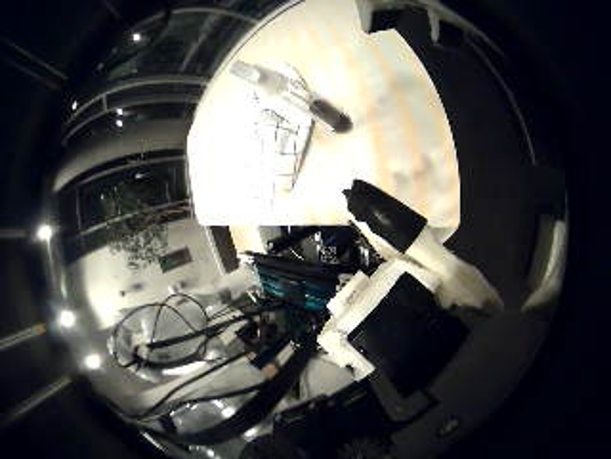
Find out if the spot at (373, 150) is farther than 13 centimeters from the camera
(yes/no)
yes
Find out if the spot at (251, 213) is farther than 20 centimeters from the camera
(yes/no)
yes
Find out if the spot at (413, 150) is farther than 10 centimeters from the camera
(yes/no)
yes
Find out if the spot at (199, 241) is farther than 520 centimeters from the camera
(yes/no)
no
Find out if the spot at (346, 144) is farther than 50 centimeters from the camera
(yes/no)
no
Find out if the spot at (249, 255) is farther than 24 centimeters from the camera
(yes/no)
yes
